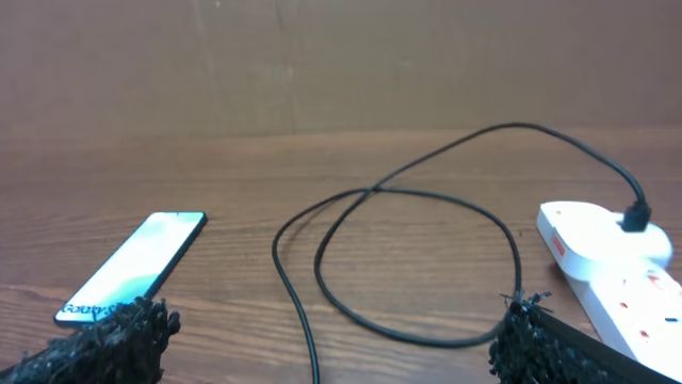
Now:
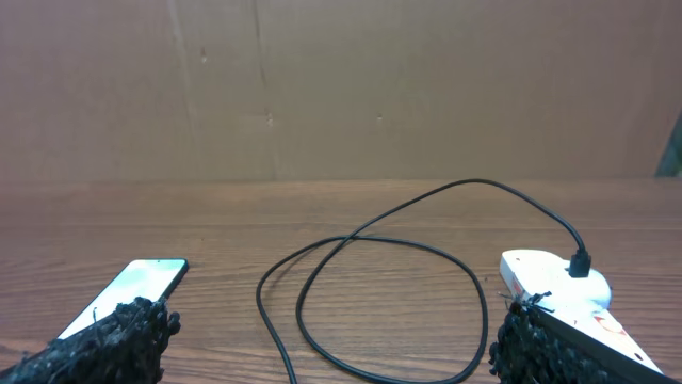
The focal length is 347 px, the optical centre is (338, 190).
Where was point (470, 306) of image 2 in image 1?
[502, 262]
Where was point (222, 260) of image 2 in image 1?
[240, 213]
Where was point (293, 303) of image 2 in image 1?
[312, 257]
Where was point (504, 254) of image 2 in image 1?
[543, 206]
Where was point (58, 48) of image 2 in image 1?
out of view
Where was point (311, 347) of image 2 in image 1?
[330, 301]
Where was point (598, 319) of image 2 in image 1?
[652, 279]
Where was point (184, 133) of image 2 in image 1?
[201, 85]
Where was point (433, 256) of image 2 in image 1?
[463, 209]
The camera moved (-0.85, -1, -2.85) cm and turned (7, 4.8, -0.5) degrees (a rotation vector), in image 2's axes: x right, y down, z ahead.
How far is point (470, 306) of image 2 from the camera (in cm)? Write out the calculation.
Same point in image 1: (502, 262)
Lens distortion: small
Without the rotation = (502, 262) rotated by (-7, -4.8, 0.5) degrees = (472, 306)
Disparity in x = 472 - 470 = 2 px, too small to triangulate
Estimated depth ~ 34.4 cm
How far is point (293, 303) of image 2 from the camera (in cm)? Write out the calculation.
Same point in image 1: (312, 257)
Lens distortion: small
Without the rotation = (312, 257) rotated by (-7, -4.8, 0.5) degrees = (280, 303)
Disparity in x = 280 - 293 = -13 px
Pixels from centre = 280 - 338 = -58 px
Depth = (focal length * move right - pixels from centre * move ahead) / disparity = (347 * (-0.85) - (-58) * (-2.85)) / (-13) = (-294.95 - 165.3) / (-13) = -460.25 / (-13) = 35.4 cm
